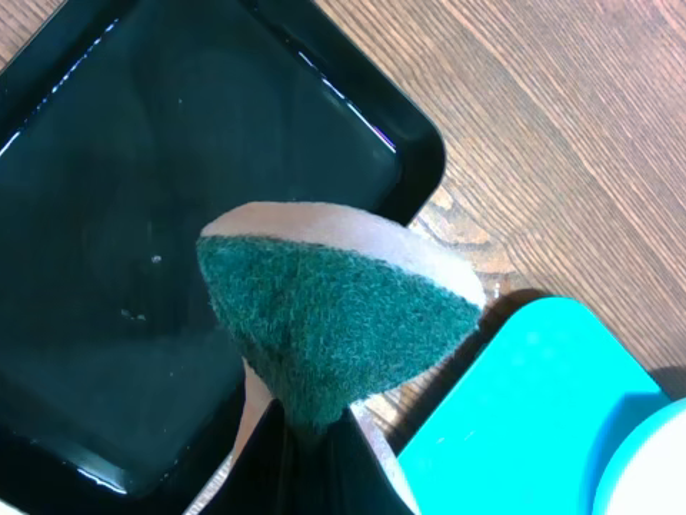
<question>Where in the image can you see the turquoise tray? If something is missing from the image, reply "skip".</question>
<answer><519, 415></answer>
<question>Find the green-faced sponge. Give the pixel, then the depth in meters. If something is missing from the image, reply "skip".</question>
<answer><333, 322>, 0.078 m</answer>
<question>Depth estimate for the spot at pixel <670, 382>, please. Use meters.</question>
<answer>~0.382 m</answer>
